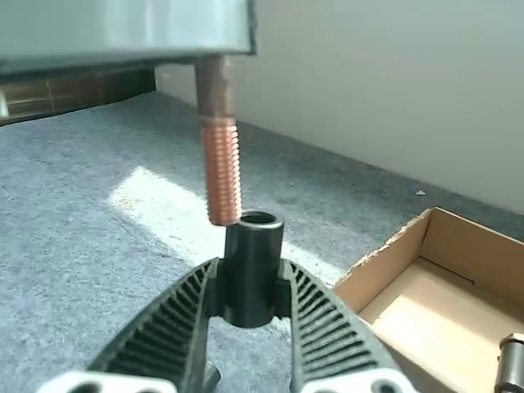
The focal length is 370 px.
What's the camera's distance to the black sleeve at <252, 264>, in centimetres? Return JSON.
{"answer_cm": 11}
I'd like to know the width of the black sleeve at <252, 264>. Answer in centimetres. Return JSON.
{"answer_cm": 2}
